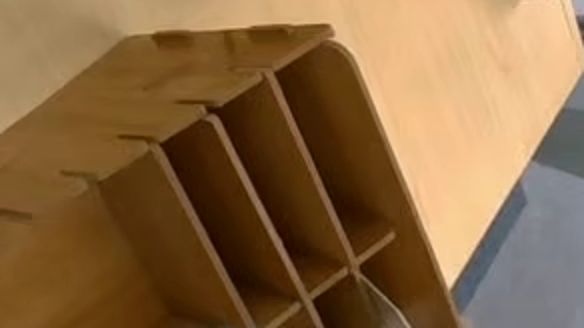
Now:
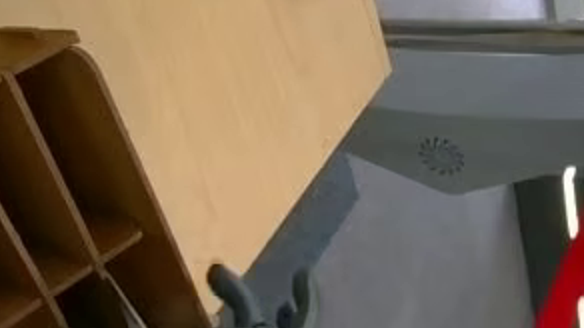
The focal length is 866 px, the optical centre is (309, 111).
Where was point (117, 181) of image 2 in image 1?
[370, 179]
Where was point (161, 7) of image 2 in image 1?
[367, 6]
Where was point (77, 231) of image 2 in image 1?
[333, 232]
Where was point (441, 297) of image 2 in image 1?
out of view
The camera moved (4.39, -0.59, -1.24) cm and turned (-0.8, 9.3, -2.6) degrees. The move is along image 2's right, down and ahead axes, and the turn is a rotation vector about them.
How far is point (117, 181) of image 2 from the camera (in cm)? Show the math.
Same point in image 1: (370, 179)
Lens distortion: small
Corrected for the turn = (370, 179) rotated by (0.8, -9.3, 2.6) degrees = (226, 166)
Shift in x = 226 - 117 = 109 px
Pixels from centre = 226 - 309 = -83 px
Depth = (focal length × move right - pixels from centre × move ahead) / shift = (866 × 4.39 - (-83) × (-1.24)) / 109 = (3801.74 - 102.92) / 109 = 3698.82 / 109 = 33.9 cm
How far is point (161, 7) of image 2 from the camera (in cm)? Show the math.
Same point in image 1: (367, 6)
Lens distortion: small
Corrected for the turn = (367, 6) rotated by (0.8, -9.3, 2.6) degrees = (231, -7)
Shift in x = 231 - 161 = 70 px
Pixels from centre = 231 - 309 = -78 px
Depth = (focal length × move right - pixels from centre × move ahead) / shift = (866 × 4.39 - (-78) × (-1.24)) / 70 = (3801.74 - 96.72) / 70 = 3705.02 / 70 = 52.9 cm
